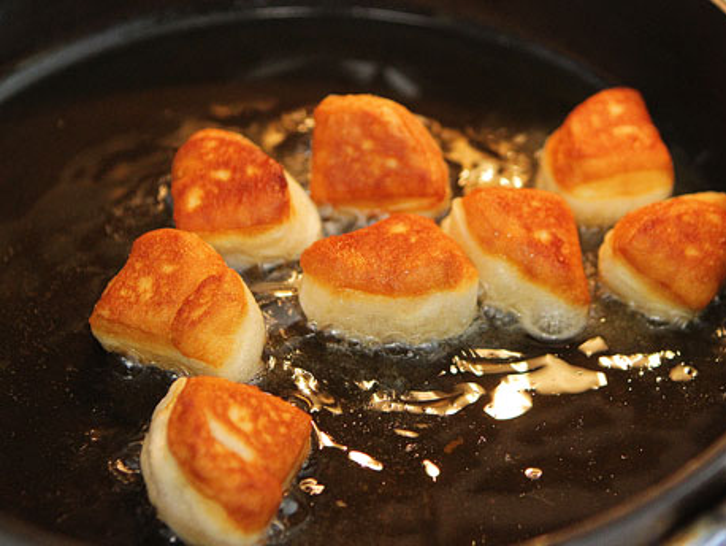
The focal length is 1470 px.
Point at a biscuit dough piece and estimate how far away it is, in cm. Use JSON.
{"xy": [390, 283], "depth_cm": 35.1}
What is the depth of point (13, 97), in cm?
41.9
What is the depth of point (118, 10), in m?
0.440
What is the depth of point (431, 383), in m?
0.352
